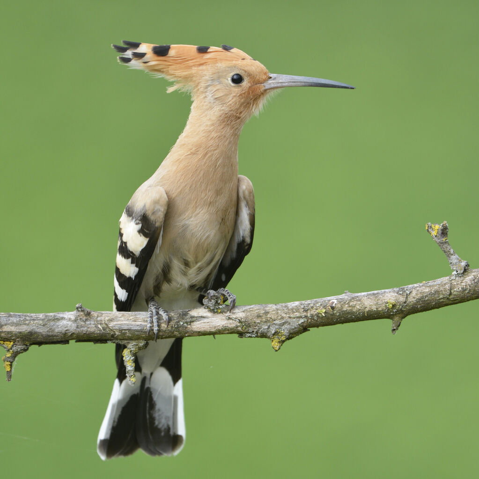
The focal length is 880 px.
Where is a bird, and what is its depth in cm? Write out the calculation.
Pixel: (183, 230)
Opposite edges: (128, 454), (226, 46)
Apparent size = sqrt((226 - 128)^2 + (454 - 46)^2) = 420 px
Physical size: about 24.0 cm
Distance = focal length * physical size / apparent size = 880 * 24.0 / 420 = 50.3 cm
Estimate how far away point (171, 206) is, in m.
0.497
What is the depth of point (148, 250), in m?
0.493
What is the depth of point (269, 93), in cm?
49.1
